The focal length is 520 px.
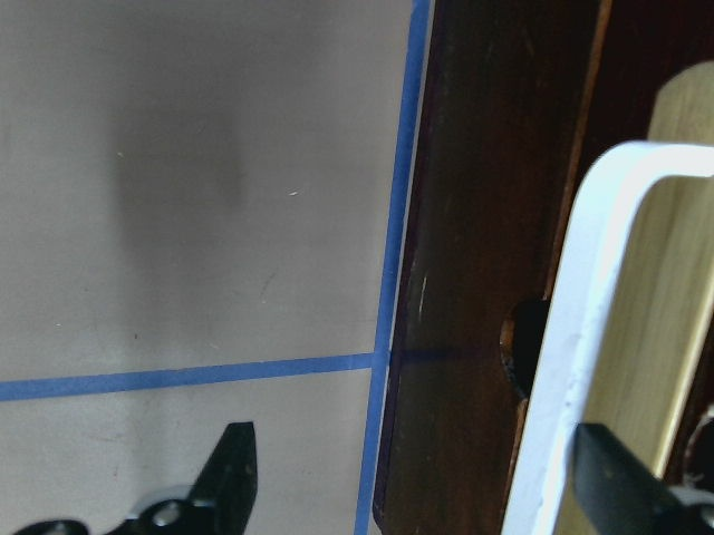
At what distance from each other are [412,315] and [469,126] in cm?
10.6

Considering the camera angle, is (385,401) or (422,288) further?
(385,401)

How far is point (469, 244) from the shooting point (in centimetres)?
23.6

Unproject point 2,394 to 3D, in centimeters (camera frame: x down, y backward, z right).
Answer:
(6.1, -24.8, -17.4)

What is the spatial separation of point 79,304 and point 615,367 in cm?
23.1

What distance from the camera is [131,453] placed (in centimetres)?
27.9

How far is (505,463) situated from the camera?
8.46 inches

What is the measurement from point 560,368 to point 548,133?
0.294 feet

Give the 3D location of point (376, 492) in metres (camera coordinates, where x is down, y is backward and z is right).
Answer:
(0.147, -0.338, 0.007)

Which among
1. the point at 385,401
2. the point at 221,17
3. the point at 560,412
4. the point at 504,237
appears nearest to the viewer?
the point at 560,412

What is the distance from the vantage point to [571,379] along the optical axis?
0.14 m

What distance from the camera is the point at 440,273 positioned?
26.0 centimetres

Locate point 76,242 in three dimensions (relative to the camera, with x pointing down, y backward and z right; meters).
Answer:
(-0.011, -0.240, -0.134)

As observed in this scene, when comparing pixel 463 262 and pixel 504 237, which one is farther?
pixel 463 262

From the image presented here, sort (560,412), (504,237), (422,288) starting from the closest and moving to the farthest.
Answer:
(560,412)
(504,237)
(422,288)

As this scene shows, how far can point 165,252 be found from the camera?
25.6cm

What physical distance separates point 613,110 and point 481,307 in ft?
0.32

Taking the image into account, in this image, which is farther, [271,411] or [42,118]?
[271,411]

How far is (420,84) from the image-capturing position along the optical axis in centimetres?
27.4

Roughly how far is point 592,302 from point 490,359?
91 mm

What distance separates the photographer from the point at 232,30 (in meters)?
0.24

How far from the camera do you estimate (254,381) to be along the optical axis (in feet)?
0.96

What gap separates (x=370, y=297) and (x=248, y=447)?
0.18m
